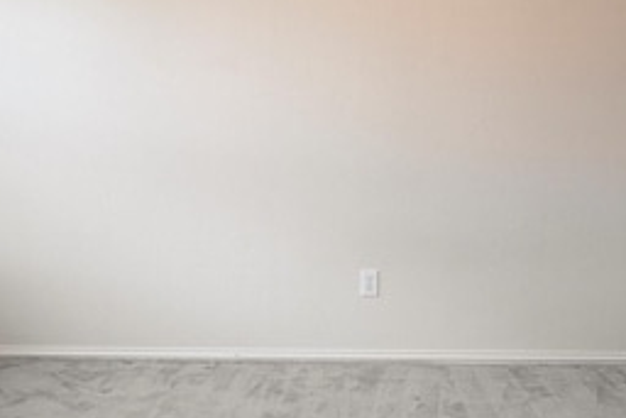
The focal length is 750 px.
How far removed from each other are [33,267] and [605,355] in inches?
106

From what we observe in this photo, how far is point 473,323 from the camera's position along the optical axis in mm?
3602

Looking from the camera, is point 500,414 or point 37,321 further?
point 37,321

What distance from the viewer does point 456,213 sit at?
3.55 m

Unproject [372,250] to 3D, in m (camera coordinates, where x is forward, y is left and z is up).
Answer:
(3.57, -0.27, -0.18)

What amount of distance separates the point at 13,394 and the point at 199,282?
92cm

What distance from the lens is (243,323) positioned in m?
3.59

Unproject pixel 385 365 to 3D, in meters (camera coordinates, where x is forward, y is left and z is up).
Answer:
(3.54, -0.32, -0.69)

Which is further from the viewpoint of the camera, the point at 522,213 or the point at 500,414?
the point at 522,213

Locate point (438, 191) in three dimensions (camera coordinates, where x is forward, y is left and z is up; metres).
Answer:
(3.53, -0.58, 0.09)

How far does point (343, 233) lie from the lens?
11.7 ft

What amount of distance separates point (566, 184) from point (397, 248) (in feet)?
2.72

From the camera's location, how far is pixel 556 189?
353cm

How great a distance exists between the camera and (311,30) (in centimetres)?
342

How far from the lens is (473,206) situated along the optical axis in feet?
11.6

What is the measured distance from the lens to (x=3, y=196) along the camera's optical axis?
11.5 feet

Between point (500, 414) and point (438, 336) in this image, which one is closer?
point (500, 414)

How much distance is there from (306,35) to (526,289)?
61.2 inches

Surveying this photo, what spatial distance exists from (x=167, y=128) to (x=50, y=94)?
58 centimetres

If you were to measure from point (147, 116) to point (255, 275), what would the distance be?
903mm

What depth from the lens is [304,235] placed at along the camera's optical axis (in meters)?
3.56
